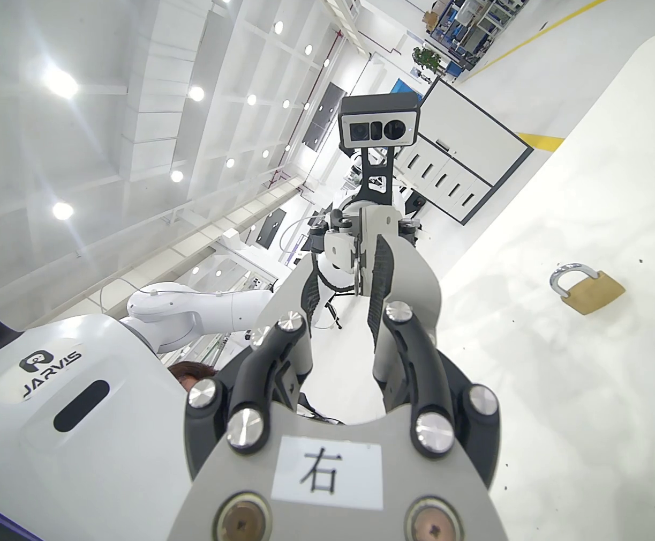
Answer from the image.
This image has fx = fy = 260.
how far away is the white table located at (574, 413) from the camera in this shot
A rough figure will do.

21 centimetres from the camera.

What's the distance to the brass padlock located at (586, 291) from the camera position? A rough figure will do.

Its depth is about 23 centimetres.

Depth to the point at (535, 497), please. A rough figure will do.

Approximately 21 centimetres.

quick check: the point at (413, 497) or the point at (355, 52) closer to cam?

It's the point at (413, 497).

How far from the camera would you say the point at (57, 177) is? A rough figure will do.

Close to 257 centimetres.

